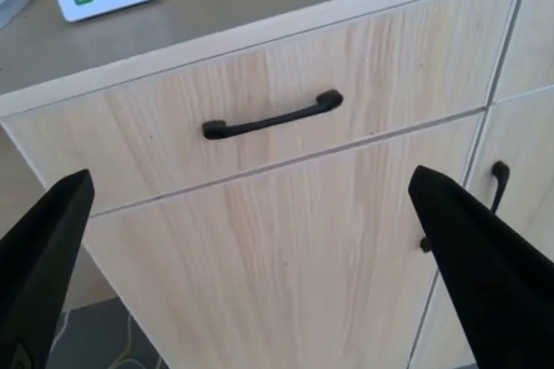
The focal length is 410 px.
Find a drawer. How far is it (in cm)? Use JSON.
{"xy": [404, 59], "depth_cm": 38.2}
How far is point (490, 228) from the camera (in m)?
0.093
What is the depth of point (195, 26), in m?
0.358
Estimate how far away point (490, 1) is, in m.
0.364
